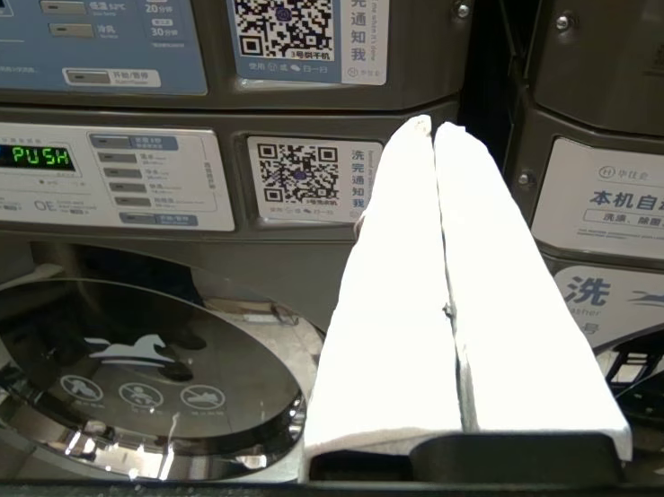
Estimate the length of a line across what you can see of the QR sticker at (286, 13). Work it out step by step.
Physical size ≈ 6.1 cm
Opposite edges: (234, 13), (332, 13)
Apparent size = 332 − 234 = 98 px
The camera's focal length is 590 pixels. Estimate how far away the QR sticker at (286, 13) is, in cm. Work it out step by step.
Distance from the camera = focal length × physical size ÷ apparent size = 590 × 6.1 ÷ 98 = 36.7 cm
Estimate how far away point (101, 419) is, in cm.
75.1
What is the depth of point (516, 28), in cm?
41.6
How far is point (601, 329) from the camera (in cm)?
54.7
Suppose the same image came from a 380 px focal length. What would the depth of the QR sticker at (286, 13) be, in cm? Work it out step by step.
Distance from the camera = focal length × physical size ÷ apparent size = 380 × 6.1 ÷ 98 = 23.7 cm
